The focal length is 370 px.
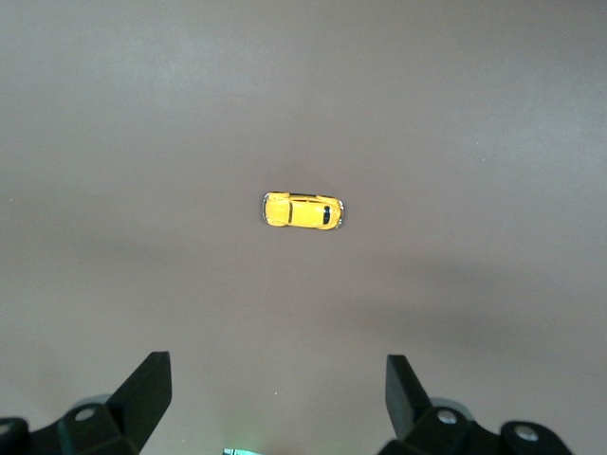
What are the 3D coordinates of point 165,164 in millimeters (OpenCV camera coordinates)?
(-205, -94, 535)

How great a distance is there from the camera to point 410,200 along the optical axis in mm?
526

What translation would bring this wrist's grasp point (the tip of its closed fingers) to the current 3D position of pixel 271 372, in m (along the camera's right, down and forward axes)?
(-0.045, 0.174, 0.433)

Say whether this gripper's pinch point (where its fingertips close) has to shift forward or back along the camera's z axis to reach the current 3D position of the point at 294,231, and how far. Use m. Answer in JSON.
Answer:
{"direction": "forward", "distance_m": 0.382}

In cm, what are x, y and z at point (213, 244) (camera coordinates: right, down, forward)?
(-13.9, 2.3, 55.7)

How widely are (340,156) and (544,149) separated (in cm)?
28.0

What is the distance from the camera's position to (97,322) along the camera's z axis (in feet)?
1.95

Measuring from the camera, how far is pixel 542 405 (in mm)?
580

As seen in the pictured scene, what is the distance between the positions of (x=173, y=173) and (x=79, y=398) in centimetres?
43.3

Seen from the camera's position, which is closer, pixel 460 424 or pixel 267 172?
pixel 460 424

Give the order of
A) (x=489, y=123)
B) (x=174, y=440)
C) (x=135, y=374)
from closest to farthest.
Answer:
(x=135, y=374) → (x=489, y=123) → (x=174, y=440)

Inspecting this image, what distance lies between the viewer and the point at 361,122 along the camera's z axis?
50.7cm

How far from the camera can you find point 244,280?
22.29 inches

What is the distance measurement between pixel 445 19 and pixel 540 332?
1.551 ft

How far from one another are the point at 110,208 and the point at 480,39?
57.3 centimetres

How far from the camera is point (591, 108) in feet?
1.60

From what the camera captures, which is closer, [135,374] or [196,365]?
[135,374]

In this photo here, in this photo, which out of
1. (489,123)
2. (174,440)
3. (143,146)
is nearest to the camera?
(489,123)

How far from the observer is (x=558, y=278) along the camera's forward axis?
0.54 m

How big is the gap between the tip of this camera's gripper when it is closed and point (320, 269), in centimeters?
39.3

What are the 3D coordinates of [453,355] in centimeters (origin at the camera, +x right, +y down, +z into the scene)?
(23.2, 19.9, 57.1)

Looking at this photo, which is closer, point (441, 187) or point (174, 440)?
point (441, 187)

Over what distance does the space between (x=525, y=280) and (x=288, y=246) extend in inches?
13.98

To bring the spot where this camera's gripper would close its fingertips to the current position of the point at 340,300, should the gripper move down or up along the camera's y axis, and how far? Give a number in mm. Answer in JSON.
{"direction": "down", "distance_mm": 51}

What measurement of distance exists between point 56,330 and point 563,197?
2.660 feet

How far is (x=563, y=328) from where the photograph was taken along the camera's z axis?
552 millimetres

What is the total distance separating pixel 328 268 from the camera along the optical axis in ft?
1.82
